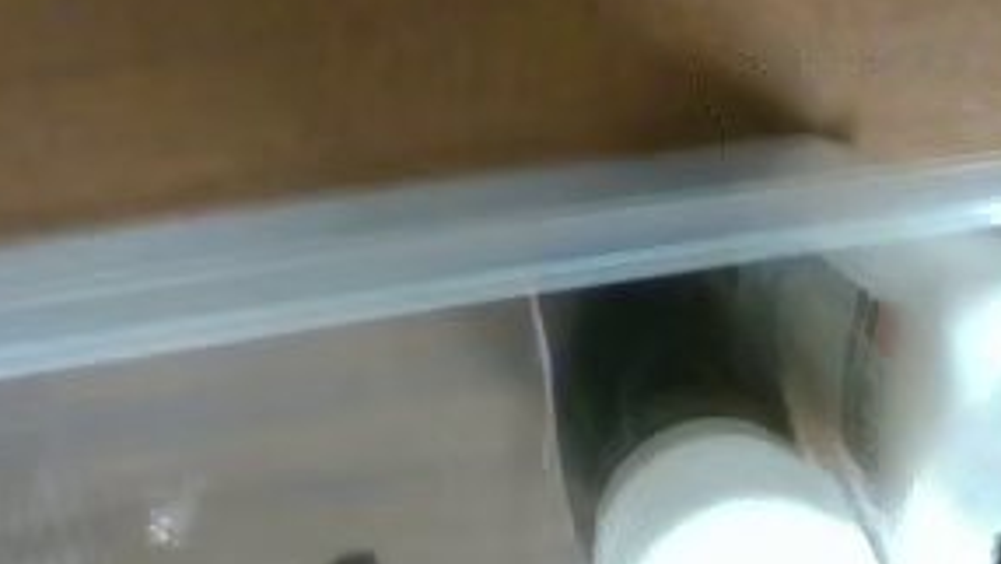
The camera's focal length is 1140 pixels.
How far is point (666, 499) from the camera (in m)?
0.121
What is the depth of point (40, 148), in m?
0.210
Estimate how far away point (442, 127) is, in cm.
21.8
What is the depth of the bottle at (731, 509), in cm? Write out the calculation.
Actual size ≈ 2.8 cm
Opposite edges: (589, 551), (832, 481)
Apparent size = √((832 − 589)² + (551 − 481)²) = 253 px
Depth = focal length × actual size / apparent size = 1140 × 2.8 / 253 = 12.6 cm
